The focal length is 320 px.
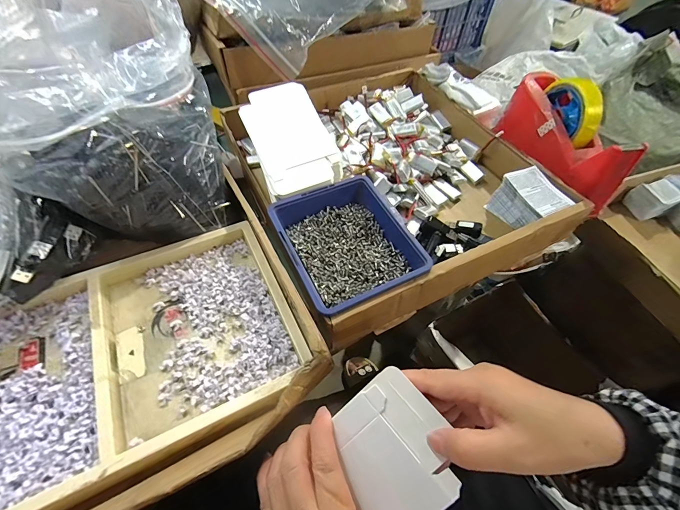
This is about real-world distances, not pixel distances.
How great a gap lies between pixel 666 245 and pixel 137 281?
89.4 cm

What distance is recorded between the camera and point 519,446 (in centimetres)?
19.1

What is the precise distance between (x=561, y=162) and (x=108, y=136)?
50.3 cm

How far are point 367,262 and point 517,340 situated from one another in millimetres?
730

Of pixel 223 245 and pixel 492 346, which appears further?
pixel 492 346

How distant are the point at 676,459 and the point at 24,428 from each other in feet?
1.460

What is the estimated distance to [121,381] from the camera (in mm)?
282

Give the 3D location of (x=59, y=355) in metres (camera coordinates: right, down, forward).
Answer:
(-0.253, 0.090, 0.291)

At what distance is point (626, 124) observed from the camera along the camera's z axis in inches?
39.69

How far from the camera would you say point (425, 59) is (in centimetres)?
57.4

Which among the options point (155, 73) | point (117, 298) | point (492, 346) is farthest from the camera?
point (492, 346)

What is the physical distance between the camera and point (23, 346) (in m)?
0.297

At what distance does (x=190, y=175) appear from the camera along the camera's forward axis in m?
0.336

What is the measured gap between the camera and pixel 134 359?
0.968ft

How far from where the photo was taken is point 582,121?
0.403 metres

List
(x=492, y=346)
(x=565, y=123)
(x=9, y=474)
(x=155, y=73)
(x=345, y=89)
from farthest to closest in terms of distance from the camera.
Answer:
(x=492, y=346)
(x=345, y=89)
(x=565, y=123)
(x=155, y=73)
(x=9, y=474)

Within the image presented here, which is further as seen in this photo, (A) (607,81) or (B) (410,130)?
(A) (607,81)

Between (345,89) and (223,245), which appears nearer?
(223,245)

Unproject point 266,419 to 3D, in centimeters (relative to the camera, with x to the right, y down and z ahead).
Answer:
(-5.7, 12.7, 25.0)

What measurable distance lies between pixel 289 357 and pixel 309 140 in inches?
9.93

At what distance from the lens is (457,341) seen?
3.592 ft

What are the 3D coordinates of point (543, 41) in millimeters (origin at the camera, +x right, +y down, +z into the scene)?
(884, -925, 1404)

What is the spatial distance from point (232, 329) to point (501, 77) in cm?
126.6
